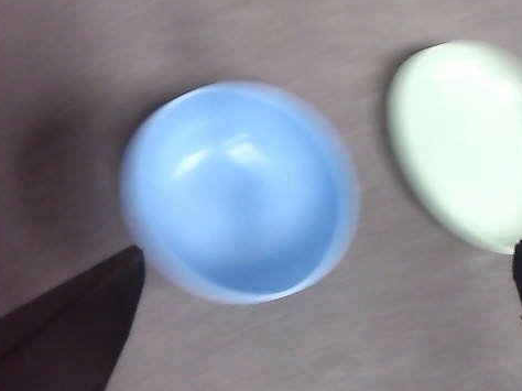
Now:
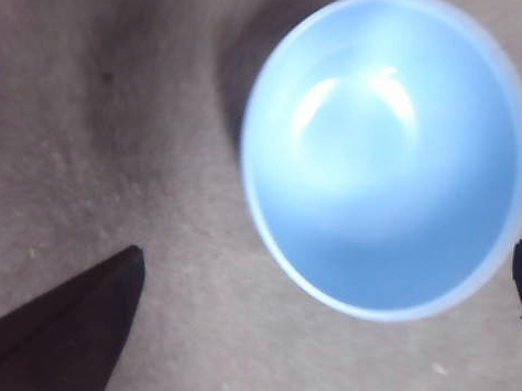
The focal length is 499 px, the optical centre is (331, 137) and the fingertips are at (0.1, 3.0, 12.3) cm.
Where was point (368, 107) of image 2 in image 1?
[231, 168]
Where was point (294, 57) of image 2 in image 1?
[164, 136]
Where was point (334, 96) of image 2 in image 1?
[204, 162]
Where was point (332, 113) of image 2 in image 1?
[204, 175]
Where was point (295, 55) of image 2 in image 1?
[165, 134]
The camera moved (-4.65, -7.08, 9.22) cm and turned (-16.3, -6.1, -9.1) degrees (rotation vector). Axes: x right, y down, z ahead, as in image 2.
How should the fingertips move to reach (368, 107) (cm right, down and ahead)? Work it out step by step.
Match in image 1: (231, 168)
Lens distortion: small
Without the rotation = (231, 168) rotated by (16.3, 6.1, 9.1) degrees = (291, 13)
Parallax in y = 13 - 107 = -94 px
Pixels from centre = 13 - 137 = -124 px
Depth = (focal length · move down - pixels from centre · move ahead) / parallax = (499 · (-7.08) - (-124) · 9.22) / (-94) = (-3532.92 - (-1143.28)) / (-94) = -2389.64 / (-94) = 25.4 cm
Right of the camera = (x - centre x) · depth / focal length = (368 - 331) · 25.4 / 499 = 1.9 cm
Down from the camera = (y - centre y) · depth / focal length = (107 - 137) · 25.4 / 499 = -1.5 cm
Offset = (right, down, depth) - fingertips = (1.9, -1.5, 25.4) - (0.1, 3.0, 12.3) = (1.8, -4.5, 13.1) cm
Between the fingers? no
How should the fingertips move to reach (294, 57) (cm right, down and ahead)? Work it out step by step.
Match in image 1: (164, 136)
Lens distortion: small
Without the rotation = (164, 136) rotated by (16.3, 6.1, 9.1) degrees = (228, -31)
Parallax in y = -31 - 57 = -88 px
Pixels from centre = -31 - 137 = -168 px
Depth = (focal length · move down - pixels from centre · move ahead) / parallax = (499 · (-7.08) - (-168) · 9.22) / (-88) = (-3532.92 - (-1548.96)) / (-88) = -1983.96 / (-88) = 22.5 cm
Right of the camera = (x - centre x) · depth / focal length = (294 - 331) · 22.5 / 499 = -1.7 cm
Down from the camera = (y - centre y) · depth / focal length = (57 - 137) · 22.5 / 499 = -3.6 cm
Offset = (right, down, depth) - fingertips = (-1.7, -3.6, 22.5) - (0.1, 3.0, 12.3) = (-1.8, -6.6, 10.2) cm
Between the fingers? no
